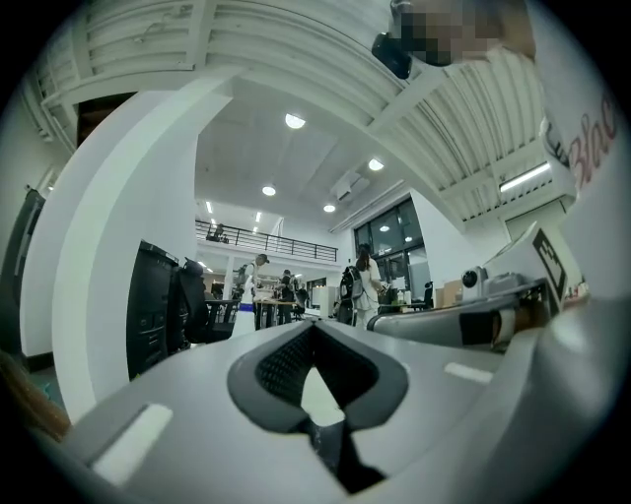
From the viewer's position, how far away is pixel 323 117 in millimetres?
1066

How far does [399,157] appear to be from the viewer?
1403 millimetres

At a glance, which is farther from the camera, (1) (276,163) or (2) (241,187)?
(2) (241,187)

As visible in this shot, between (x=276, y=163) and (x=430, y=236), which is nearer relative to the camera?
(x=430, y=236)

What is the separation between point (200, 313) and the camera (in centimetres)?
109.1

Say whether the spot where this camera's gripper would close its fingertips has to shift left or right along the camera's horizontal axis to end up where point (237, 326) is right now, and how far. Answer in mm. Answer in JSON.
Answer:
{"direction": "left", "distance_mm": 167}

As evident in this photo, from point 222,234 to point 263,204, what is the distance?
2220 mm

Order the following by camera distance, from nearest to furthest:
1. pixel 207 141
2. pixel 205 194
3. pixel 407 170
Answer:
pixel 407 170 → pixel 207 141 → pixel 205 194

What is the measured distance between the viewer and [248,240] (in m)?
5.823

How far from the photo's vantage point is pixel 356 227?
697.4 centimetres

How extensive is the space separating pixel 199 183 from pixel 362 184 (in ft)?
21.849

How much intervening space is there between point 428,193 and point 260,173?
17.418 ft

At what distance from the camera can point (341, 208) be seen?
21.959 feet

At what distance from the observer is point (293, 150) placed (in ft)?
13.680

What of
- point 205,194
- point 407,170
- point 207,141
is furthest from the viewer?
point 205,194

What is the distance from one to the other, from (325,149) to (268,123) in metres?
1.850

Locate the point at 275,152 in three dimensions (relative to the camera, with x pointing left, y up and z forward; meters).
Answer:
(1.283, 3.219, 4.230)

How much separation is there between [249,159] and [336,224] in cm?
492.3

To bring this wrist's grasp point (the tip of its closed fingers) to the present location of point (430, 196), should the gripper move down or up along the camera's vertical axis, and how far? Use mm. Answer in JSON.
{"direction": "up", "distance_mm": 906}

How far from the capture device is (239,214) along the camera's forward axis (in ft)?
20.141

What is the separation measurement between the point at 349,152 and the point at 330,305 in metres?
6.013

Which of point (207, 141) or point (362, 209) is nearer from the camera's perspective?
point (207, 141)

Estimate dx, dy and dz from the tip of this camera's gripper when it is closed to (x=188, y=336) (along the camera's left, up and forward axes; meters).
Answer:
(1.115, -0.698, 0.854)

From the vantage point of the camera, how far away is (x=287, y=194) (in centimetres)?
605.1

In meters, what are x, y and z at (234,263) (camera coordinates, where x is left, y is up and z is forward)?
(3.026, -0.467, 5.158)

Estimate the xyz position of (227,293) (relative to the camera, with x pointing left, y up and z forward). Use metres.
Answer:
(3.021, -1.484, 4.588)

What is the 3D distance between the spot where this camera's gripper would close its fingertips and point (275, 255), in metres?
5.803
